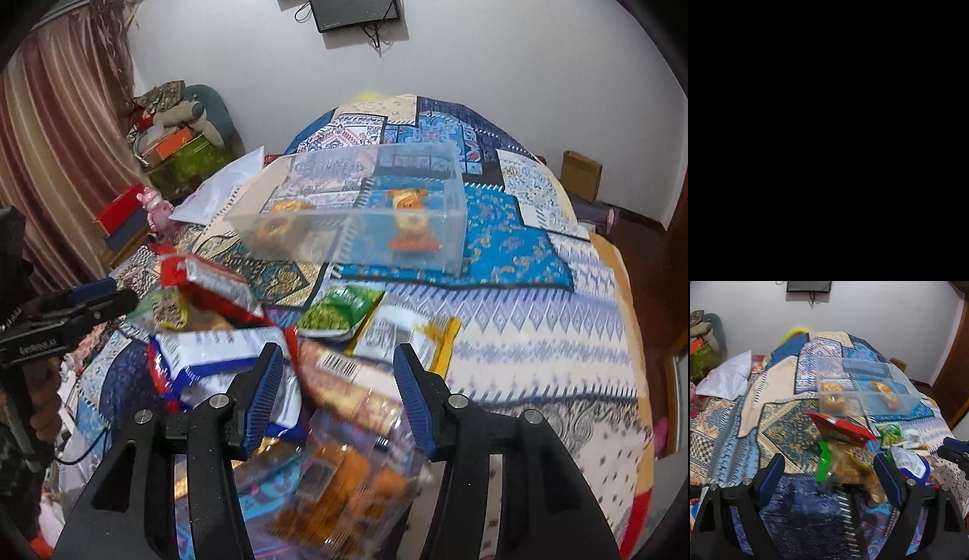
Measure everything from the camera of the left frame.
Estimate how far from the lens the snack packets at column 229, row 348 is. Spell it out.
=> six inches
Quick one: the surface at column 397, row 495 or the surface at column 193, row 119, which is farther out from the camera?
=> the surface at column 193, row 119
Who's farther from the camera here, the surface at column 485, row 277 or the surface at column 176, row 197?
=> the surface at column 176, row 197
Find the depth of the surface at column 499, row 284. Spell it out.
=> nine inches
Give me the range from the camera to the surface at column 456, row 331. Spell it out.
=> eight inches
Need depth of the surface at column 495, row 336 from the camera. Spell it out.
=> eight inches
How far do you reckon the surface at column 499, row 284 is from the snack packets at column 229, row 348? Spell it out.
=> nine inches
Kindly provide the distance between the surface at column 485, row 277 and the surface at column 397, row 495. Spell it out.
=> eight inches
